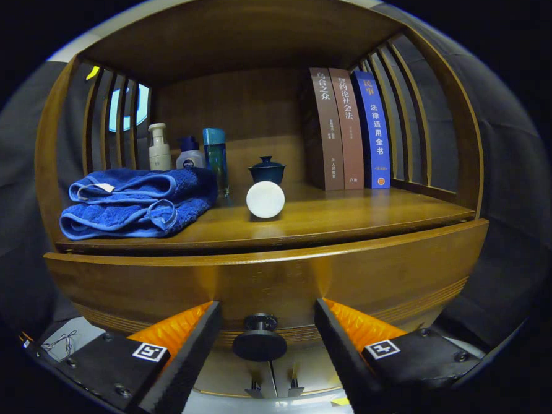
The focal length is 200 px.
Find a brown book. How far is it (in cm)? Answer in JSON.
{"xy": [340, 76], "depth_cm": 24.9}
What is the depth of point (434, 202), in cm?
20.4
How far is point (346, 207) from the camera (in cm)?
21.7
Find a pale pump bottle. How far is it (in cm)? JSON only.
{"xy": [159, 149], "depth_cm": 32.6}
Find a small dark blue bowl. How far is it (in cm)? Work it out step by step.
Location: (266, 171)
Endpoints: (248, 168), (283, 170)
Size in the image = sqrt((283 - 248)**2 + (170 - 168)**2) = 35 px
Actual size ~ 6.5 cm
Distance from the camera = focal length * actual size / size in the image = 200 * 6.5 / 35 = 37.1 cm
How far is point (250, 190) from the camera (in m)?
0.186
